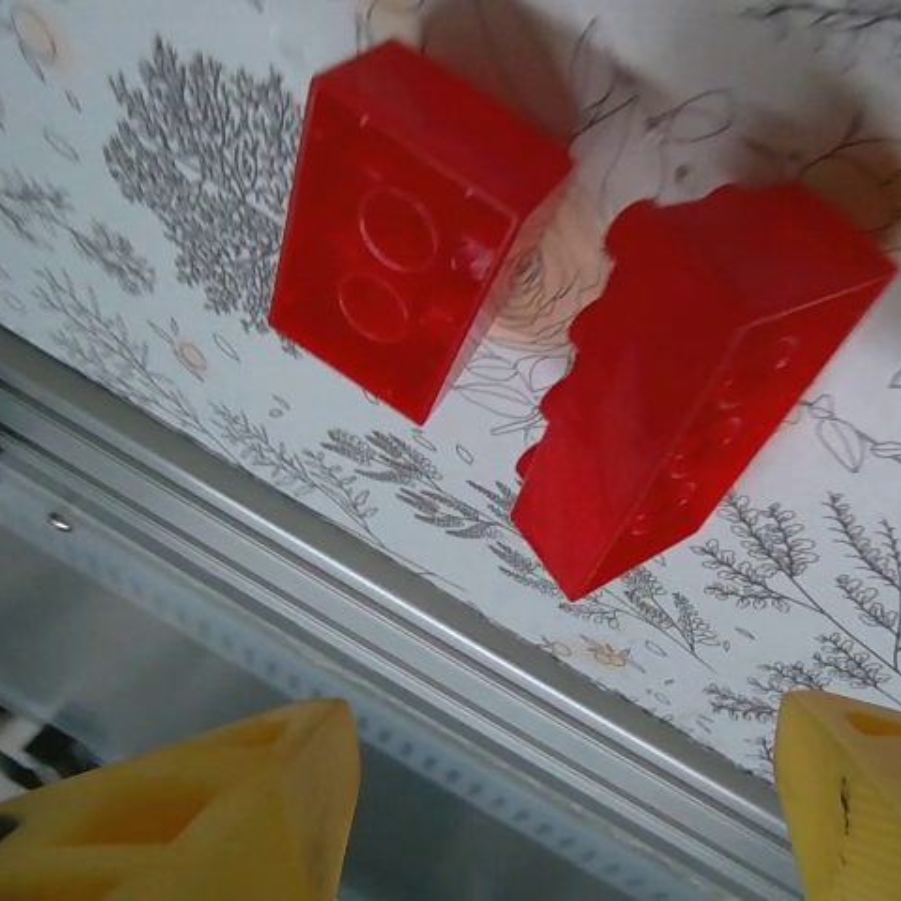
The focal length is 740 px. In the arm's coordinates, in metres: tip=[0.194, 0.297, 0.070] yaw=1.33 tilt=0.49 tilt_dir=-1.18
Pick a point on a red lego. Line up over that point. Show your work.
Red lego: at (425, 183)
Spot straight below the gripper: (644, 549)
Error right in the image ≈ -0.034 m
Error up in the image ≈ 0.052 m
Image right, in the arm's axes = (cos(yaw), sin(yaw)) = (cos(1.33), sin(1.33)) = (0.238, 0.971)
Image up, in the arm's axes = (-sin(yaw), cos(yaw)) = (-0.971, 0.238)
Move = error right × image right + error up × image up = -0.034 × (0.238, 0.971) + 0.052 × (-0.971, 0.238) = (-0.059, -0.021) m
Target = tip + move = (0.194, 0.297) + (-0.059, -0.021) = (0.135, 0.276) m
Distance to move = √((-0.059)² + (-0.021)²) = 0.063 m
Lined up to begin with (within 0.02 m)? 0.063 ≥ 0.02, so no
